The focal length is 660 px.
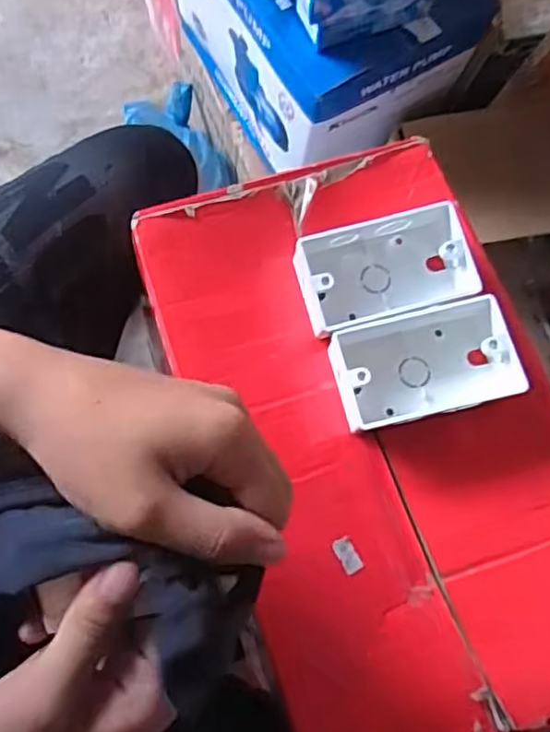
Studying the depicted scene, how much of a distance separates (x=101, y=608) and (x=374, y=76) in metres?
0.517

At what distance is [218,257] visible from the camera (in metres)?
0.449

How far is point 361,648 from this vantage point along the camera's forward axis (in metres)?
0.413

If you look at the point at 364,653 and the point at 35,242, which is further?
the point at 35,242

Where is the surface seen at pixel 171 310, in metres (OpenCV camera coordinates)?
(-0.070, -0.038, 0.436)

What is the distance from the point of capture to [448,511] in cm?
44.9

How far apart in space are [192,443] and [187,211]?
9.48 inches

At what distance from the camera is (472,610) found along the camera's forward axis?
43.2cm

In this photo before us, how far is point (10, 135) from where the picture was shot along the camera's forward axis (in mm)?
1015

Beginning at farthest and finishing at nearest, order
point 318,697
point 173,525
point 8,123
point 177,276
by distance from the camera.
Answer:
point 8,123 > point 177,276 > point 318,697 > point 173,525

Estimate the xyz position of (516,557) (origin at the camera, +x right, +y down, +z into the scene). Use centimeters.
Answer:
(14.7, 11.6, 44.1)

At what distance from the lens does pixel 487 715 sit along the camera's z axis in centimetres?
40.7

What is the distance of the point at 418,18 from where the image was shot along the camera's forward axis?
0.592m

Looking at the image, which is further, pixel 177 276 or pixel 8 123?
pixel 8 123

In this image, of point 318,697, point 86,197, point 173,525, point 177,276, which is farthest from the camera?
point 86,197

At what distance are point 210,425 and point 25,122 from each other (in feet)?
3.129

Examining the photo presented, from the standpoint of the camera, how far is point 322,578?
0.421 meters

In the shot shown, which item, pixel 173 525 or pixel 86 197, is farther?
pixel 86 197

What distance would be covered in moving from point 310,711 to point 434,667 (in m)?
0.078

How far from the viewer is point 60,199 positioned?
0.480 metres

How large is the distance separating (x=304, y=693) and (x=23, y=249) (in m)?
0.336

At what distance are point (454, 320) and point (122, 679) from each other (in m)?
0.313

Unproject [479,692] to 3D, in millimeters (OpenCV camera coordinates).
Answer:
(114, 184, 412)
